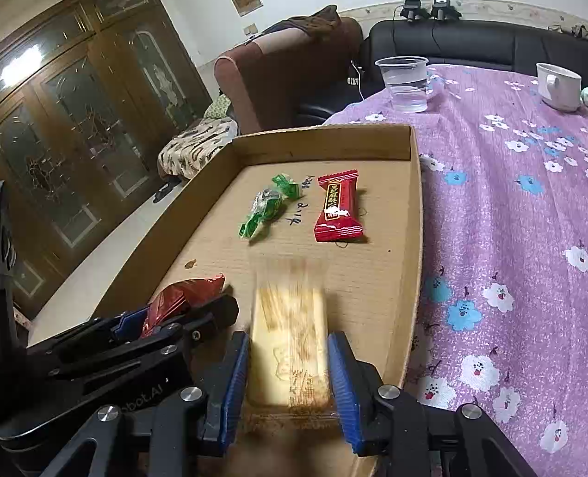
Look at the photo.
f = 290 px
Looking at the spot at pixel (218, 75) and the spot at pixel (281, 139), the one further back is the spot at pixel (218, 75).
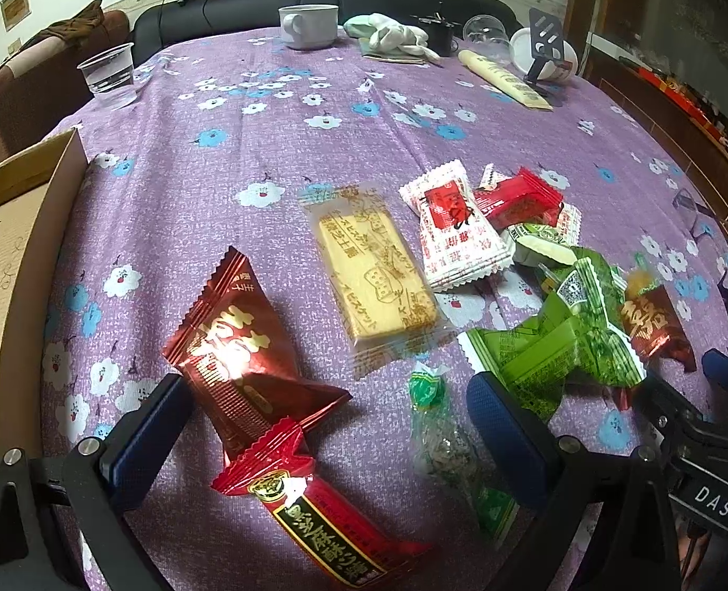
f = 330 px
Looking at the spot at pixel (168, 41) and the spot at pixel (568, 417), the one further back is the spot at pixel (168, 41).
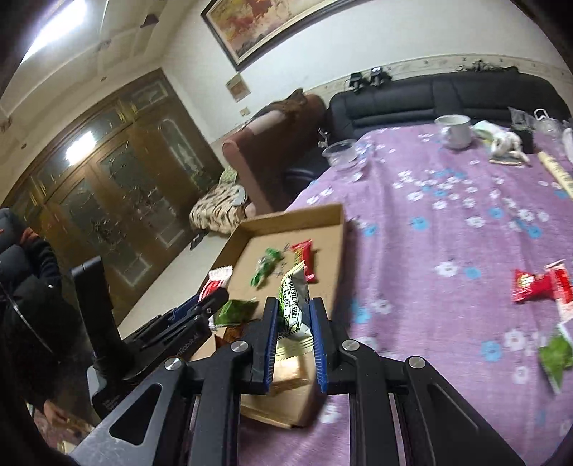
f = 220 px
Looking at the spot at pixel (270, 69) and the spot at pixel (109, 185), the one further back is the spot at pixel (109, 185).
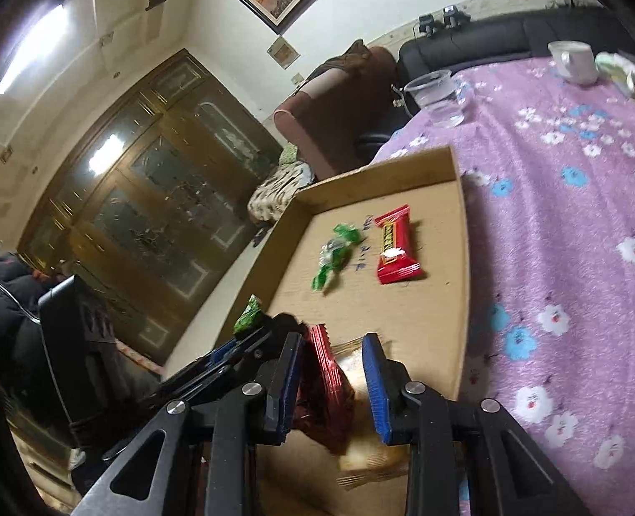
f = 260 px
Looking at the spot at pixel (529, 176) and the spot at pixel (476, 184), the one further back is the spot at pixel (476, 184).
